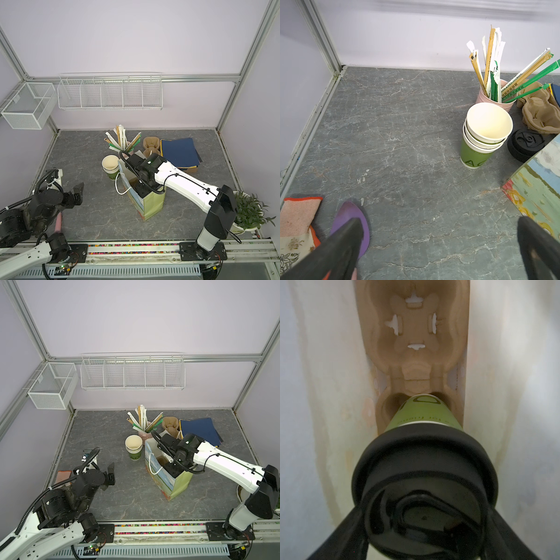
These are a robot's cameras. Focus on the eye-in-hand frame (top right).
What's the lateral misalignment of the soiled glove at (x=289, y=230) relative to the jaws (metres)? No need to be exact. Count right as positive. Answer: -0.27
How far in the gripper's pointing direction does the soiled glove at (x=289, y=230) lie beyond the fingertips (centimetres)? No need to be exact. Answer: 13
